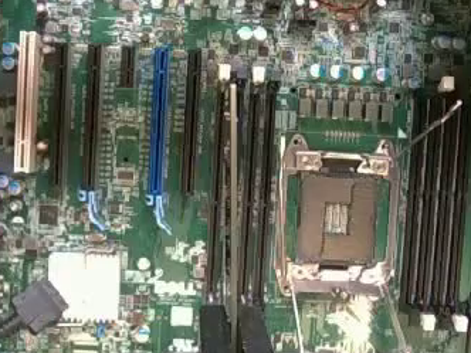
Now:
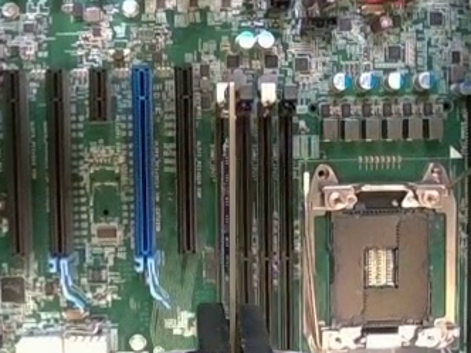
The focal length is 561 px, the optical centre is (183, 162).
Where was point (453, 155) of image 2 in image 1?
[400, 135]
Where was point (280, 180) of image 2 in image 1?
[263, 144]
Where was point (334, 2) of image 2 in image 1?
[315, 8]
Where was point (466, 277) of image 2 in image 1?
[403, 230]
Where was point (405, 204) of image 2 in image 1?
[359, 170]
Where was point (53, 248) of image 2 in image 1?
[83, 183]
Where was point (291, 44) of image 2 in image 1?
[280, 39]
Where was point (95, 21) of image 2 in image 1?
[129, 10]
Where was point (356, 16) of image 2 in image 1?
[332, 21]
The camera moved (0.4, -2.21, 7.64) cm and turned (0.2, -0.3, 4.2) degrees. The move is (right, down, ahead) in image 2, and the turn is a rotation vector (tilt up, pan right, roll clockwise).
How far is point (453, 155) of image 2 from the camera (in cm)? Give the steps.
In image 1: (400, 135)
Lens distortion: small
With the camera's turn undone = (400, 135) rotated by (-0.2, 0.3, -4.2) degrees = (401, 121)
Parallax in x = 401 - 453 = -52 px
Pixels from centre = 401 - 183 = 218 px
Depth = (focal length * move right - pixels from centre * move ahead) / parallax = (561 * 0.4 - 218 * 7.64) / (-52) = (224.4 - 1665.52) / (-52) = -1441.12 / (-52) = 27.7 cm
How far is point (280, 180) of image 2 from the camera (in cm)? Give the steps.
In image 1: (263, 144)
Lens distortion: small
With the camera's turn undone = (263, 144) rotated by (-0.2, 0.3, -4.2) degrees = (265, 140)
Parallax in y = 140 - 180 = -40 px
Pixels from centre = 140 - 162 = -22 px
Depth = (focal length * move down - pixels from centre * move ahead) / parallax = (561 * (-2.21) - (-22) * 7.64) / (-40) = (-1239.81 - (-168.08)) / (-40) = -1071.73 / (-40) = 26.8 cm
